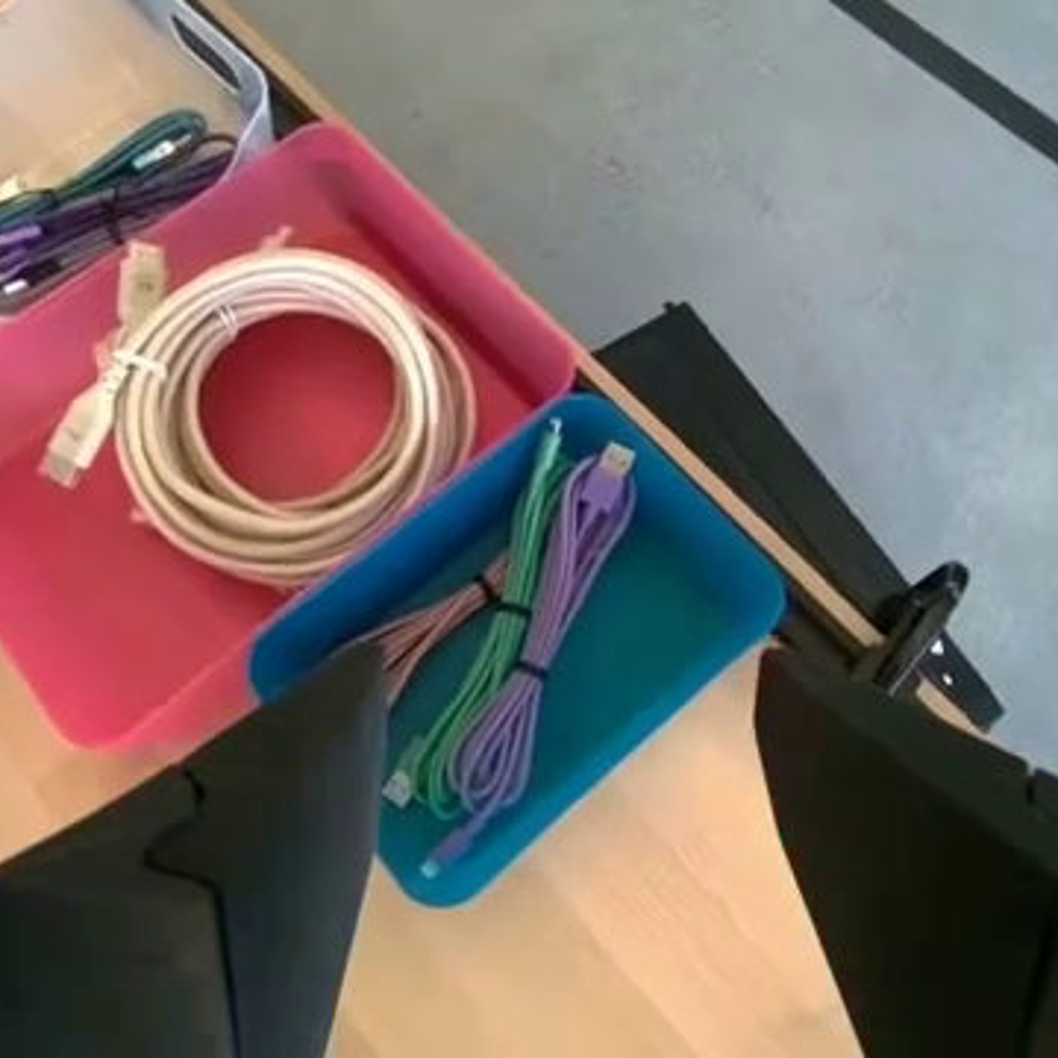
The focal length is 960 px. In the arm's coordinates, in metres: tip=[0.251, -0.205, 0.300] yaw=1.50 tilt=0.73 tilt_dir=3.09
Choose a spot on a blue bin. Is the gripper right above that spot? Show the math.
Blue bin: at (733, 630)
Going straight down, the gripper lands at: (536, 832)
Error right in the image ≈ 0.084 m
Error up in the image ≈ 0.083 m
Image right, in the arm's axes = (cos(yaw), sin(yaw)) = (cos(1.50), sin(1.50)) = (0.071, 0.997)
Image up, in the arm's axes = (-sin(yaw), cos(yaw)) = (-0.997, 0.071)
Move = error right · image right + error up · image up = 0.084 · (0.071, 0.997) + 0.083 · (-0.997, 0.071) = (-0.077, 0.090) m
New position = tip + move = (0.251, -0.205) + (-0.077, 0.090) = (0.174, -0.115) m
Length of the move = √((-0.077)² + 0.090²) = 0.118 m
Lined up (within 0.02 m)? 0.118 ≥ 0.02, so no
